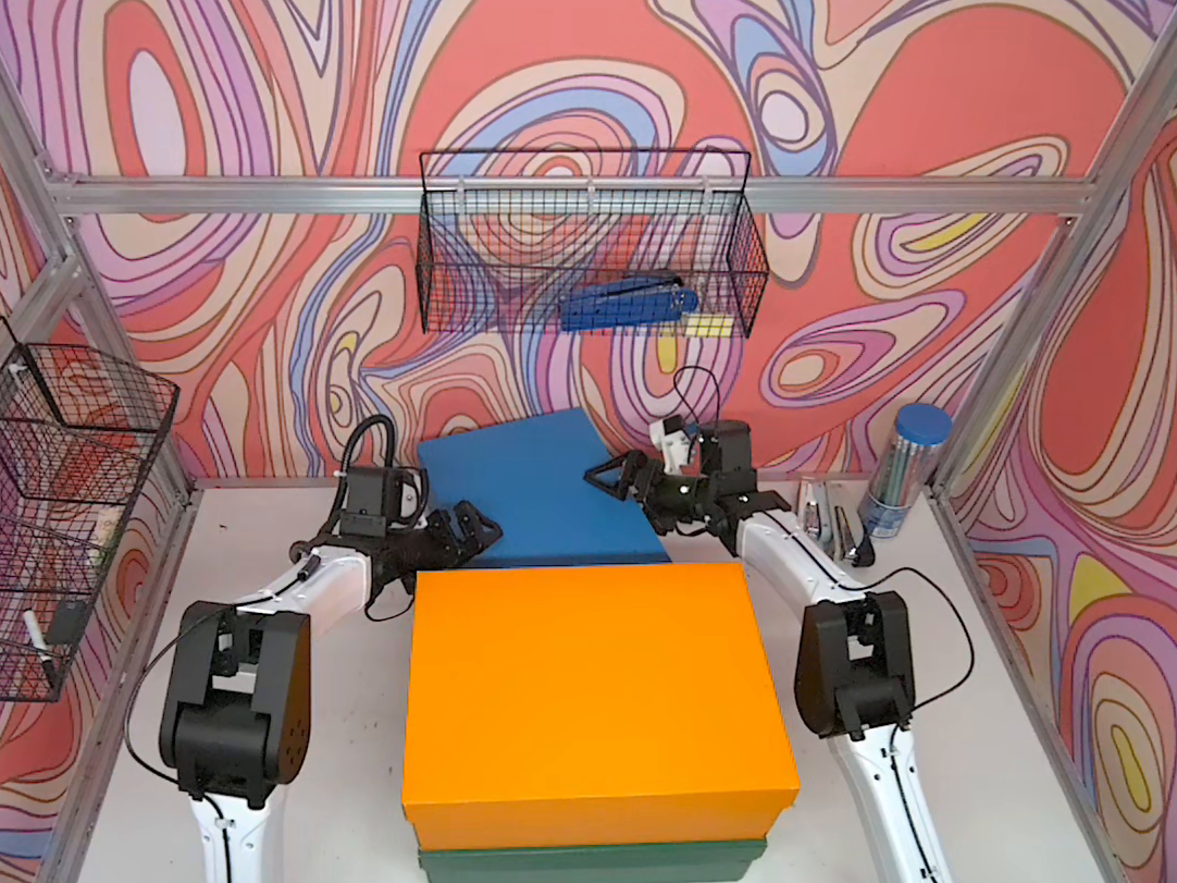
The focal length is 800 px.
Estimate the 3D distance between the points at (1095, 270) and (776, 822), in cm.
75.9
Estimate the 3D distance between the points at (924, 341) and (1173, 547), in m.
0.414
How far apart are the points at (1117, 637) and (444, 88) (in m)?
0.955
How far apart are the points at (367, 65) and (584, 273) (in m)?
0.339
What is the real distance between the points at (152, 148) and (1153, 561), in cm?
117.2
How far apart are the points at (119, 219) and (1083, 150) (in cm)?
110.9
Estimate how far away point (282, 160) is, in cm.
90.4
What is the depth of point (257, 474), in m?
1.250
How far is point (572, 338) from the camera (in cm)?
109.4
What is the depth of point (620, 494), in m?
1.014
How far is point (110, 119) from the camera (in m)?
0.860
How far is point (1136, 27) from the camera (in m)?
0.800
